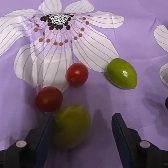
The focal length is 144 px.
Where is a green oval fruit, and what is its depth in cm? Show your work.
Position in the image: (121, 77)
Edge pixels: (108, 64), (136, 85)
Span in pixels = √((136 - 108)² + (85 - 64)²) = 35 px
Actual span ≈ 4.6 cm
Distance = focal length × actual span / span in pixels = 144 × 4.6 / 35 = 18.9 cm
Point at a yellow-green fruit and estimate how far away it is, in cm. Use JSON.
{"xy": [71, 128], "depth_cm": 12.0}
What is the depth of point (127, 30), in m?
0.244
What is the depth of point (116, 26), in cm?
23.9
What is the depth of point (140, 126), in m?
0.164
